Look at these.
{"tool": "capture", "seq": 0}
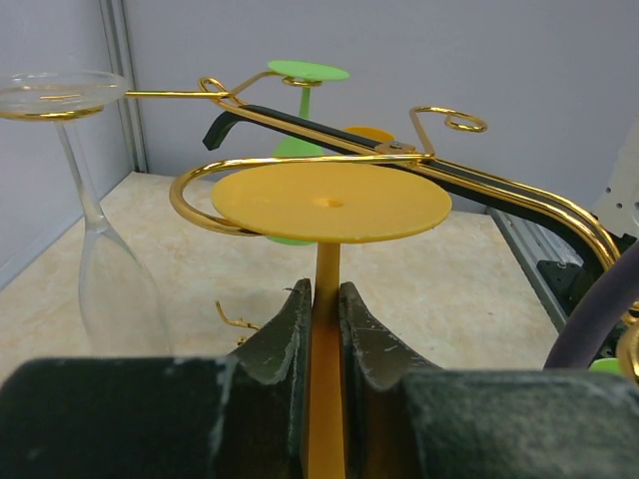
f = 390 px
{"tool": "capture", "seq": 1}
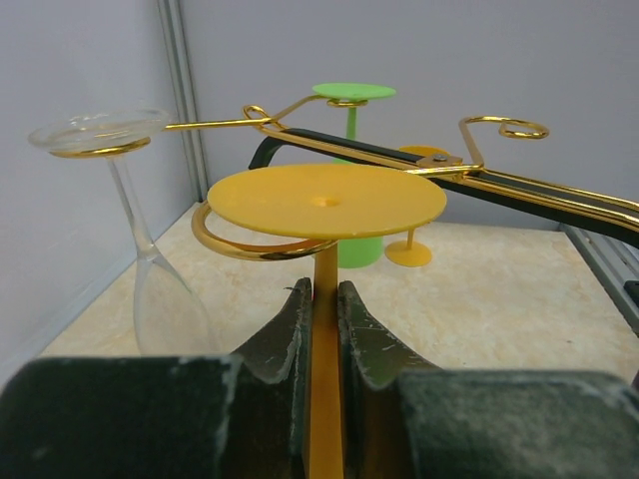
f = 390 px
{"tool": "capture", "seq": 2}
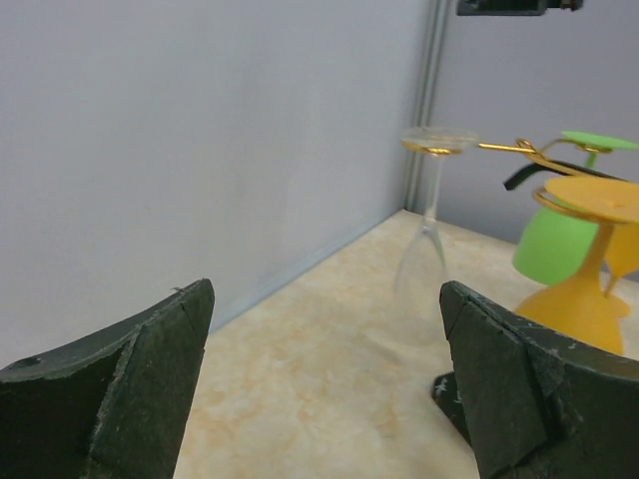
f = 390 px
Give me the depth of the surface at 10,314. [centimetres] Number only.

34.9

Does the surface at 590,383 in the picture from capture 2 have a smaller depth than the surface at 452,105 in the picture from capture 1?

Yes.

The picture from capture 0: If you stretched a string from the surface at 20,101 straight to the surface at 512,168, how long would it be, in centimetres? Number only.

78.3

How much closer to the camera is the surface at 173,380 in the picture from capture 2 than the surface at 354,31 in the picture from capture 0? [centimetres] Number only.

53.8

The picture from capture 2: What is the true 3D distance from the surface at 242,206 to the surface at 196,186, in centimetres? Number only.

8.4

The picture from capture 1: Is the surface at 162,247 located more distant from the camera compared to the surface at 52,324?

Yes.

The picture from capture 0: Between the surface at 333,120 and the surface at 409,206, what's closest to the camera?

surface at 409,206

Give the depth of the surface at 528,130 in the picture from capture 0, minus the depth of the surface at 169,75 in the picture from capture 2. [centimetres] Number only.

32.7

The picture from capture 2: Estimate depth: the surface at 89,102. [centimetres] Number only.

34.6

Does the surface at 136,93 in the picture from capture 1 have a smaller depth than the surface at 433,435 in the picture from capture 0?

No.

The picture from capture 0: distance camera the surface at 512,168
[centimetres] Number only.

76.8

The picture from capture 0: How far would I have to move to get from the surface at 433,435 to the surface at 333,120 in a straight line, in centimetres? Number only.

74.0

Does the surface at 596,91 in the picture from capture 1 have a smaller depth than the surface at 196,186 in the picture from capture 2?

No.

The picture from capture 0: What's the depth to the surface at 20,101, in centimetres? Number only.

18.6

